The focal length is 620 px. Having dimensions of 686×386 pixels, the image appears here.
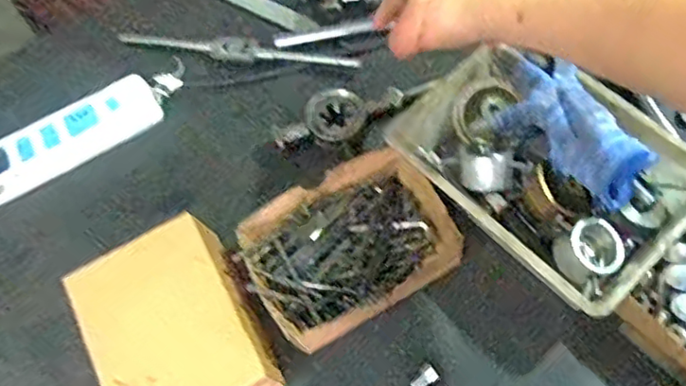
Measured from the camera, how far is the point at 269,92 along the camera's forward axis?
2.254 ft

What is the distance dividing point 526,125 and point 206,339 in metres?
0.321

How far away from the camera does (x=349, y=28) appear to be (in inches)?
27.28

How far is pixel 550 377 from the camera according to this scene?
0.493 meters

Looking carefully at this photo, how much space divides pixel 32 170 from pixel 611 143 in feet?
1.796

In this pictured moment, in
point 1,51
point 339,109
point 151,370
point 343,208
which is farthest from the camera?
point 1,51

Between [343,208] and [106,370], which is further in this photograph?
[343,208]

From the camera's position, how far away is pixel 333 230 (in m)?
0.559

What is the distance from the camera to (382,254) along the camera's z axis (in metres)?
0.549

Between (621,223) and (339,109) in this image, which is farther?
(339,109)

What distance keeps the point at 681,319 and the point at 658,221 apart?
0.093 meters

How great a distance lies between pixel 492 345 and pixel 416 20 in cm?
27.4

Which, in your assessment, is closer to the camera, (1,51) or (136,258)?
(136,258)

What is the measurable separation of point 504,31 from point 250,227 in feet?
0.922

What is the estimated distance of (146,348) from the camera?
507 millimetres

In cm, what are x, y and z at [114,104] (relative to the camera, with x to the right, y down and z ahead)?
(-23.6, -9.1, 67.4)

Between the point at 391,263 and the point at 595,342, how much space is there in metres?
0.188

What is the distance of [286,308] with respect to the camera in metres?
0.525

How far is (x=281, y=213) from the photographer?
568 millimetres

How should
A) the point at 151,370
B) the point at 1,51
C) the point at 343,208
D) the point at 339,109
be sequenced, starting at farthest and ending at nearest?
the point at 1,51, the point at 339,109, the point at 343,208, the point at 151,370

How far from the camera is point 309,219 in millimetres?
564

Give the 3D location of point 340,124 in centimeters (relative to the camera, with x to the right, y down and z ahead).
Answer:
(-0.2, -6.8, 61.8)

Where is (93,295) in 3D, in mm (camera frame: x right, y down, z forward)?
(-204, 85, 532)
